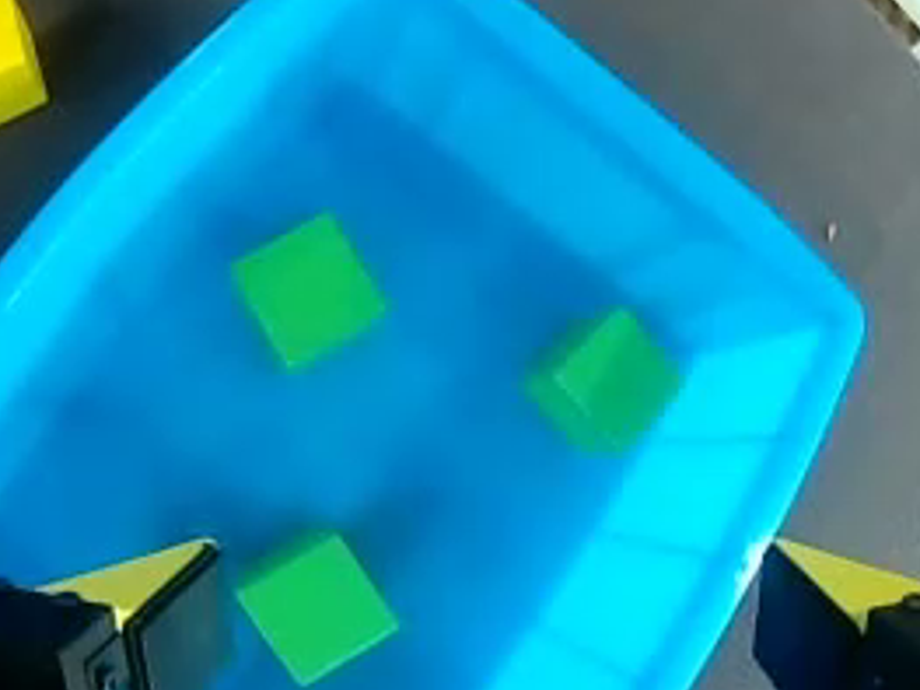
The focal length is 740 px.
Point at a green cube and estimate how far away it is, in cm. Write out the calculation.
Pixel: (313, 299)
Edge pixels: (280, 239), (338, 343)
Span in the image = sqrt((338 - 280)^2 + (343 - 239)^2) = 119 px
Actual span ≈ 2.9 cm
Depth = focal length * actual span / span in the image = 740 * 2.9 / 119 = 18.0 cm
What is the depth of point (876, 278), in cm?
27.5
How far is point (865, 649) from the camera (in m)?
0.073
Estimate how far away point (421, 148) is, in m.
0.219
